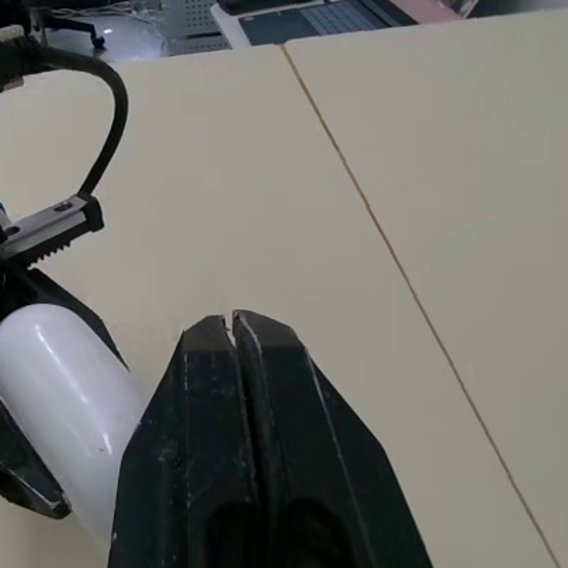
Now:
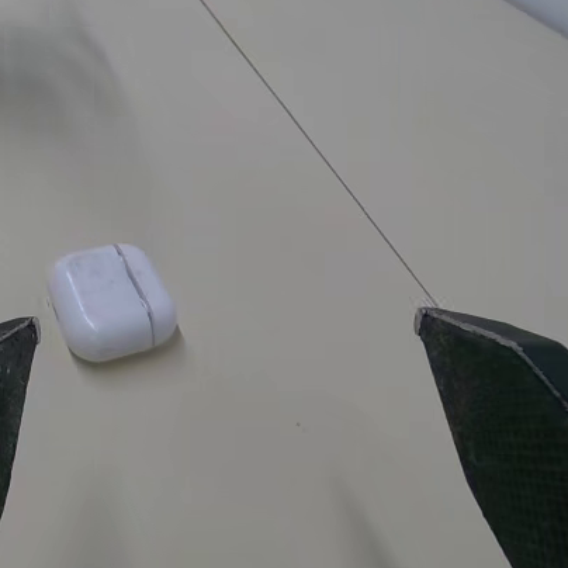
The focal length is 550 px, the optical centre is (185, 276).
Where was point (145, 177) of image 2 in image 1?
hidden
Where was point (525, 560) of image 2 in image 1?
on the gripper
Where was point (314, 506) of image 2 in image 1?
out of view
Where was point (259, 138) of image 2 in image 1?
[398, 379]
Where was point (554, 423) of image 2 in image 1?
on the gripper
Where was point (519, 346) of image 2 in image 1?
on the gripper
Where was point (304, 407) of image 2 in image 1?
out of view
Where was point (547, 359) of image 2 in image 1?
on the gripper
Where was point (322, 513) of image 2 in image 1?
out of view
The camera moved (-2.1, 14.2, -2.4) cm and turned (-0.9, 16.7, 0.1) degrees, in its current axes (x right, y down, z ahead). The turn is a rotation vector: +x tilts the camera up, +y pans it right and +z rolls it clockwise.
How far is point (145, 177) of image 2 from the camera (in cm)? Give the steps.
Same point in image 1: hidden, so can't triangulate
Depth by eye ≈ 30.5 cm
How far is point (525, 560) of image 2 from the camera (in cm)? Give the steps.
Same point in image 1: it moves with the camera, so can't triangulate
Depth by eye ≈ 7.1 cm
